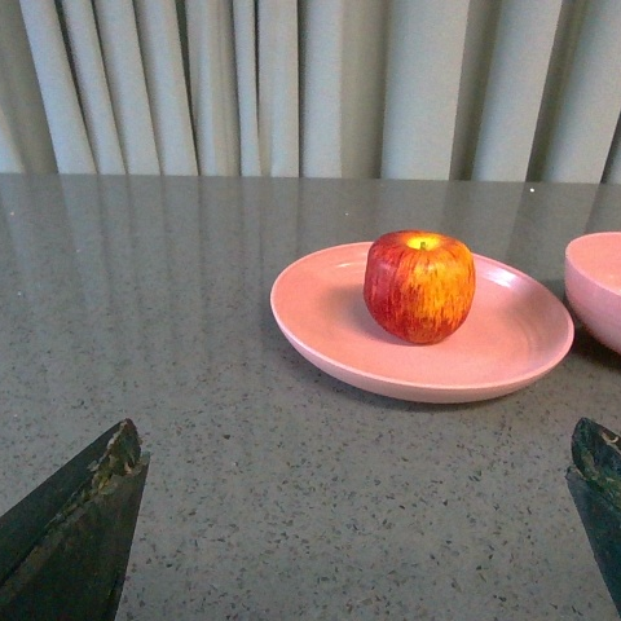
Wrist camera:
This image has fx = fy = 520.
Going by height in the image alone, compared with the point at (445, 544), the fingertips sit higher.
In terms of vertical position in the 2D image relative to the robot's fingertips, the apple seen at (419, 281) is further up.
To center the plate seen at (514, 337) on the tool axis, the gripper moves 13.2 cm to the right and 11.1 cm down.
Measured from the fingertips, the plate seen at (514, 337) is 27.2 cm away.
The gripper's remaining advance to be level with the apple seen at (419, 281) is 18.5 cm.
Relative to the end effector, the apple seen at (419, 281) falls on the right.
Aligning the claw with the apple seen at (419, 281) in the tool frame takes 5.9 cm to the right and 5.9 cm down.
